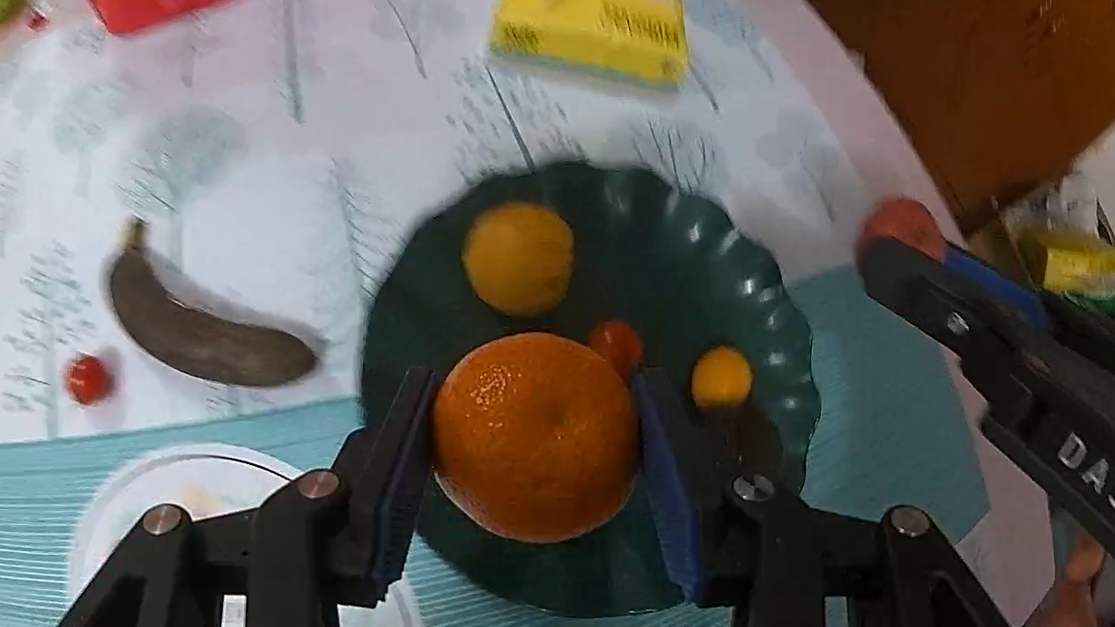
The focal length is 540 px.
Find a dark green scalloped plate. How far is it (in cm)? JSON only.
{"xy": [660, 256], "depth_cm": 29.8}
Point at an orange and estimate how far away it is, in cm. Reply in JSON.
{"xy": [533, 415], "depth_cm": 9.9}
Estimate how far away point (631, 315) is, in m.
0.28
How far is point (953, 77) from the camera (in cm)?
123.0
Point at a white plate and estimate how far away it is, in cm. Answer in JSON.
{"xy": [205, 479], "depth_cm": 21.5}
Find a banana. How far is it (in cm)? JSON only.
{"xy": [190, 340], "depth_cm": 21.7}
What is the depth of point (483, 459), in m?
0.10
